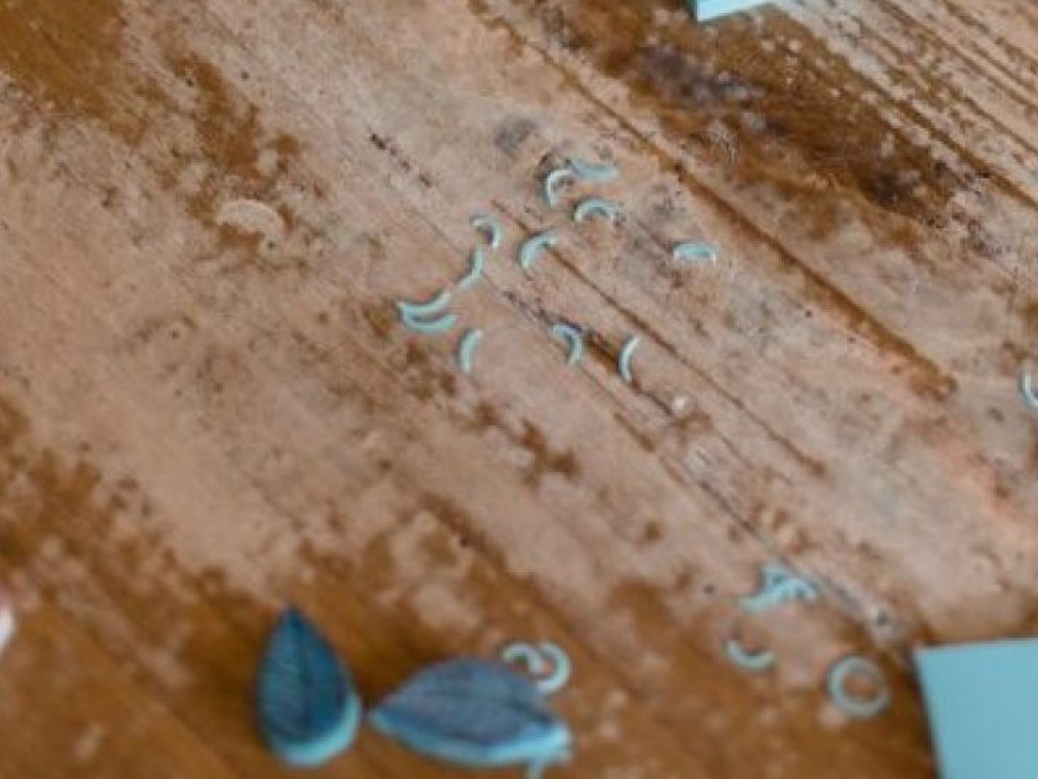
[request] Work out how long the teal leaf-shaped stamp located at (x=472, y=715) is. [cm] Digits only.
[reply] 3.1
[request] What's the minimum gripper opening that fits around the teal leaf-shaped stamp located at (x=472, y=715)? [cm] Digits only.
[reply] 1.7
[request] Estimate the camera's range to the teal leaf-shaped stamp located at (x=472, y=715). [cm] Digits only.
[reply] 48.5
